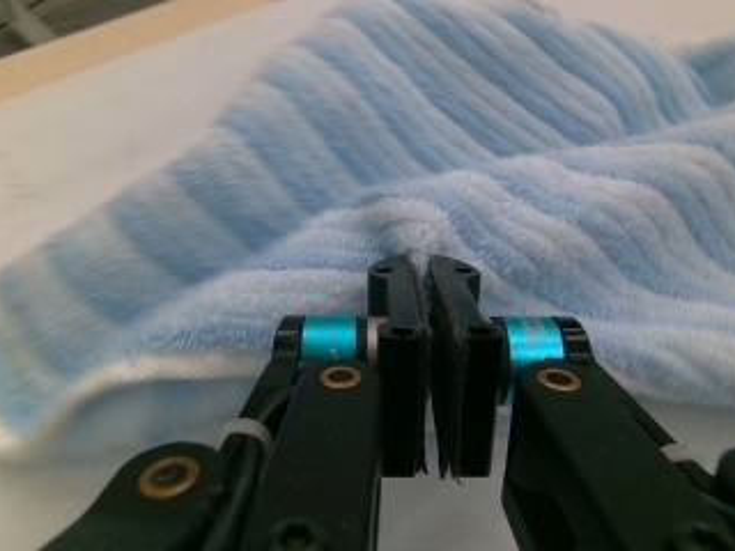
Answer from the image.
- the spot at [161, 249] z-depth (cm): 14.9
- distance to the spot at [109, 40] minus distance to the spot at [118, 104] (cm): 3.9
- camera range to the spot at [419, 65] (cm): 18.2
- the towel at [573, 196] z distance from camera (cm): 14.4
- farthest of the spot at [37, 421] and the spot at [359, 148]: spot at [359, 148]
